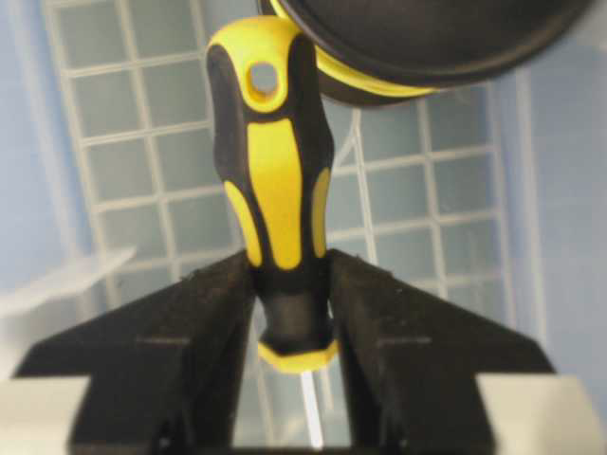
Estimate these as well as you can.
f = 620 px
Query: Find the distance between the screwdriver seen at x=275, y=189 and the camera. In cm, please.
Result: 12.1 cm
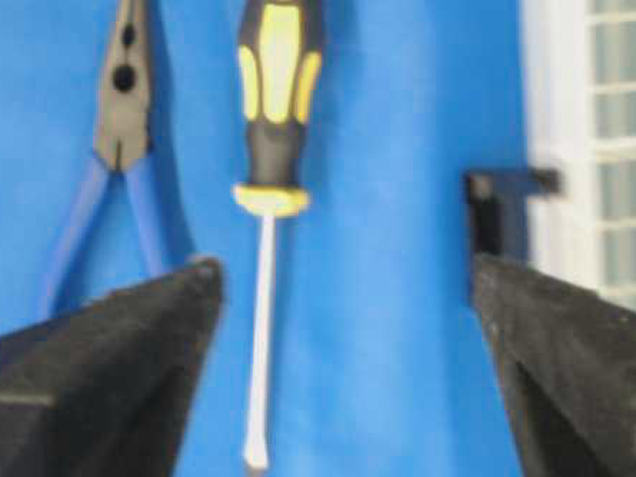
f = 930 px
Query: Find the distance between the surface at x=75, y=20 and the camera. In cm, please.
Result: 30.8 cm
